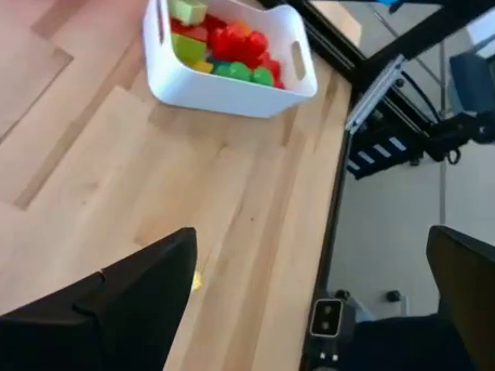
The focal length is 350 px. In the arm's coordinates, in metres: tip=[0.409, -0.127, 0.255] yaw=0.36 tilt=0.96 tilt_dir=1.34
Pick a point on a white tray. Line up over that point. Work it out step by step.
White tray: pixel (231, 84)
Going straight down, the gripper lands at: (105, 295)
Gap right in the image ≈ 0.073 m
Gap up in the image ≈ 0.216 m
Image right, in the arm's axes = (cos(yaw), sin(yaw)) = (cos(0.36), sin(0.36)) = (0.936, 0.352)
Image up, in the arm's axes = (-sin(yaw), cos(yaw)) = (-0.352, 0.936)
Move = gap right × image right + gap up × image up = 0.073 × (0.936, 0.352) + 0.216 × (-0.352, 0.936) = (-0.008, 0.228) m
Goal = tip + move = (0.409, -0.127) + (-0.008, 0.228) = (0.401, 0.101) m
Length of the move = √((-0.008)² + 0.228²) = 0.228 m
Lined up before moving (within 0.02 m)? 0.228 ≥ 0.02, so no
